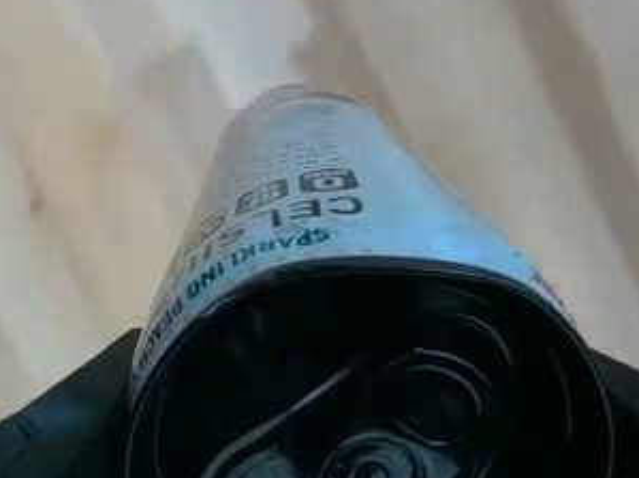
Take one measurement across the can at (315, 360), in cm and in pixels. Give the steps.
Actual size ≈ 5.0 cm
Edges: (135, 360), (590, 360)
Apparent size = 590 − 135 = 455 px
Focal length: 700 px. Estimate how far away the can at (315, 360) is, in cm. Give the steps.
Depth = focal length × actual size / apparent size = 700 × 5.0 / 455 = 7.7 cm
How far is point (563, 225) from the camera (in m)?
0.271
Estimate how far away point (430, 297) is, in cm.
7.4
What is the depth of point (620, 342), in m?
0.277
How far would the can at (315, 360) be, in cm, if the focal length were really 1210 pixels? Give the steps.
Depth = focal length × actual size / apparent size = 1210 × 5.0 / 455 = 13.3 cm
